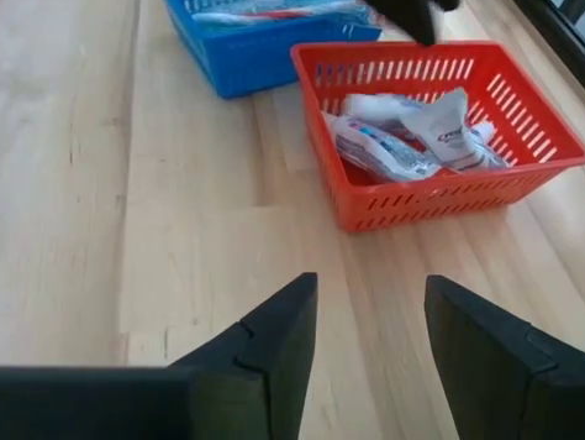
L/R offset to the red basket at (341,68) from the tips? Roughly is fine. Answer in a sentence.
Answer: I'd say 11 mm to the left.
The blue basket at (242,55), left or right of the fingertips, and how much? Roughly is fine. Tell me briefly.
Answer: Something like 74 mm to the left.
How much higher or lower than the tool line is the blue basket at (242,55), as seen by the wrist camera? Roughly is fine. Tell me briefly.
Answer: 64 mm up in the tool frame.
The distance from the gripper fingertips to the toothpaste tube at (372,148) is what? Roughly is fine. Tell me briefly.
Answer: 137 mm.
